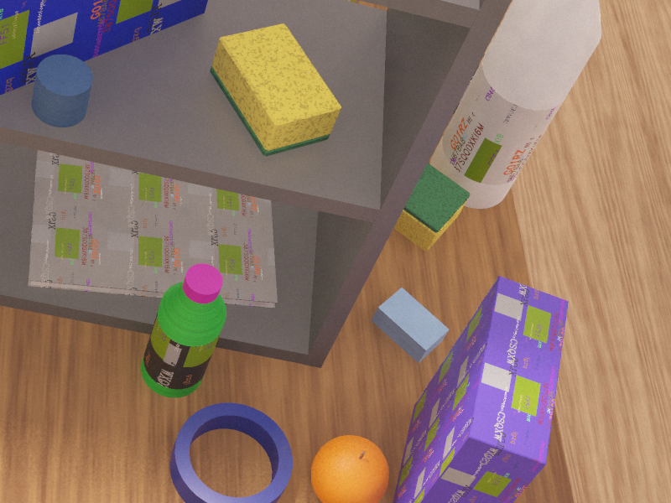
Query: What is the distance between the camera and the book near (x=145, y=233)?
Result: 1.22 m
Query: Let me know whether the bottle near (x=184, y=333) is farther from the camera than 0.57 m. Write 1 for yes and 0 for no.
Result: 1
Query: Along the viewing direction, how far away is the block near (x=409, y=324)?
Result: 1.25 m
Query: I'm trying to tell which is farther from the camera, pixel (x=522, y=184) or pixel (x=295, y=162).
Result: pixel (x=522, y=184)
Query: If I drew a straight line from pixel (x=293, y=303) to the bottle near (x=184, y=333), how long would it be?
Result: 0.17 m
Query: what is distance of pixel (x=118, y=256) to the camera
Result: 1.20 m
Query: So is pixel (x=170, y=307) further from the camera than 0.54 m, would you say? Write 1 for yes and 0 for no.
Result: 1
